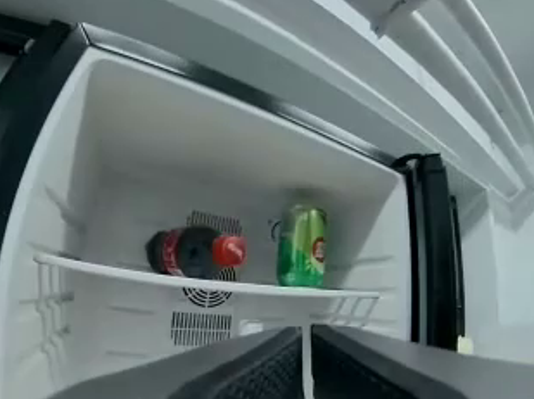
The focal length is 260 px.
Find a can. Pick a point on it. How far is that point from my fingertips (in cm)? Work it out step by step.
Where the fingertips would meet: pixel (315, 309), depth ≈ 11.0 cm
Can: pixel (301, 246), depth ≈ 32.5 cm
Forward = object depth - fingertip depth = 32.5 - 11.0 = 21.5 cm
Right of the fingertips ≈ -0.3 cm
Down from the fingertips ≈ 1.8 cm
Distance = sqrt(forward^2 + right^2 + down^2) = sqrt(21.5^2 + (-0.3)^2 + 1.8^2) = 21.6 cm
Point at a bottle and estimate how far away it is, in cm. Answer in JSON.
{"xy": [192, 249], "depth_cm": 23.5}
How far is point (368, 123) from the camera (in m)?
1.176
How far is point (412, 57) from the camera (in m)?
1.012
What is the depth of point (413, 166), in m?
0.337
